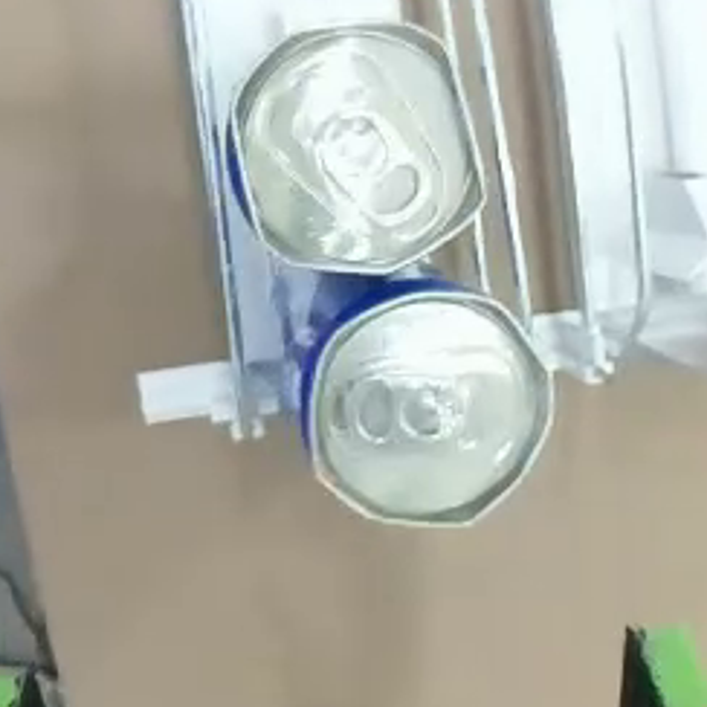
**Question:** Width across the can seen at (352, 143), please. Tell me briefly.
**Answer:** Around 1.9 in, I'd say.

